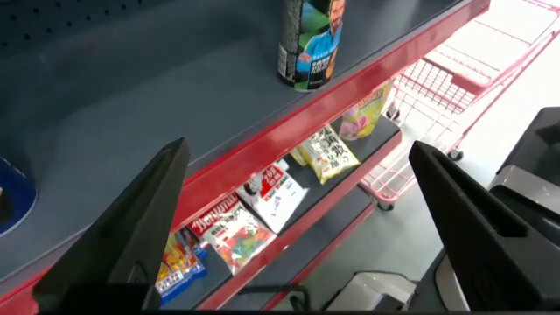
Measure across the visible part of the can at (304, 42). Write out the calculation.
Real size ≈ 6.1 cm
Endpoints: (280, 40), (337, 47)
Size in pixels = sqrt((337 - 280)^2 + (47 - 40)^2) = 57 px
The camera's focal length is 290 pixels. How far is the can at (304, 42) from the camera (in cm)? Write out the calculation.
Distance = focal length * real size / size in pixels = 290 * 6.1 / 57 = 31.0 cm
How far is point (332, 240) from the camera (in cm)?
109.0
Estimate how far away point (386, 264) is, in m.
1.164
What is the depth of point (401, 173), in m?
1.323
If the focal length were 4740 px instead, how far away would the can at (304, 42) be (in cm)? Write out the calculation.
Distance = focal length * real size / size in pixels = 4740 * 6.1 / 57 = 507.3 cm
